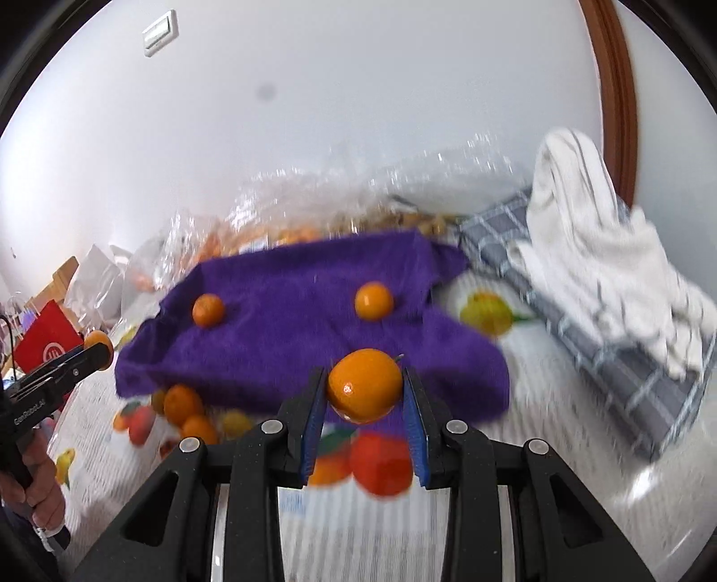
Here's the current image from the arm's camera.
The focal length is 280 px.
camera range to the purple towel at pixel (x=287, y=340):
253 mm
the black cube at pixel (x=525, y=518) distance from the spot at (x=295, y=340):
can't see any black cube
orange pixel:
(x=364, y=386)
